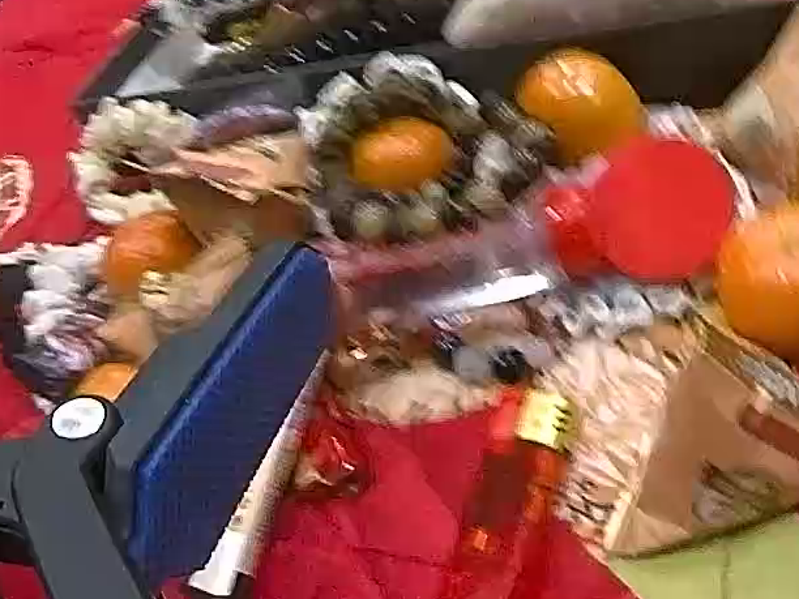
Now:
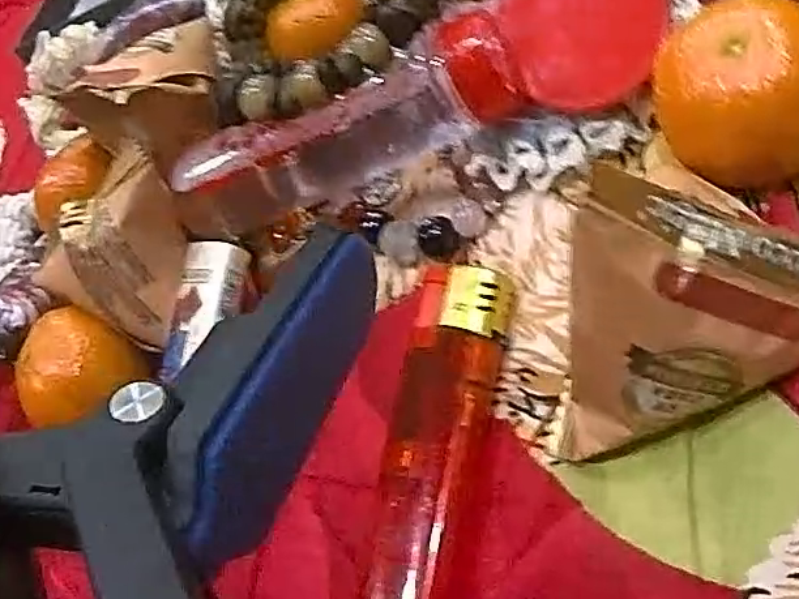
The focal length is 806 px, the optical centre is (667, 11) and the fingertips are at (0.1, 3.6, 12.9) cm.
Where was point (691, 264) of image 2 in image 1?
[761, 405]
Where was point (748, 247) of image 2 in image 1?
out of view
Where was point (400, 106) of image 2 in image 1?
[484, 250]
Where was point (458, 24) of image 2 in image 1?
[561, 194]
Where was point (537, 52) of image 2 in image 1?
[624, 228]
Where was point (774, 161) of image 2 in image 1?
out of view
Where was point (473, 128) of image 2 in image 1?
[557, 281]
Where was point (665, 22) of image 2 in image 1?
[731, 218]
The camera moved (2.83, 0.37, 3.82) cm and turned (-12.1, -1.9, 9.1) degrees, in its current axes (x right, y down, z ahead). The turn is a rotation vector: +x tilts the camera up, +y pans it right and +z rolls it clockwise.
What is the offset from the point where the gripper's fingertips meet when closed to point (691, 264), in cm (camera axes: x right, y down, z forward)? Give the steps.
Match in image 1: (761, 405)
Lens distortion: too large to triangulate
Depth by eye ≈ 11.0 cm
Right of the camera = (x - centre x) · depth / focal length = (691 - 667) · 11.0 / 806 = 0.3 cm
Down from the camera = (y - centre y) · depth / focal length = (264 - 11) · 11.0 / 806 = 3.5 cm
From the fingertips = (right, down, depth) - fingertips = (0.3, 3.5, 11.0) - (0.1, 3.6, 12.9) = (0.2, -0.1, -1.9) cm
Between the fingers? yes
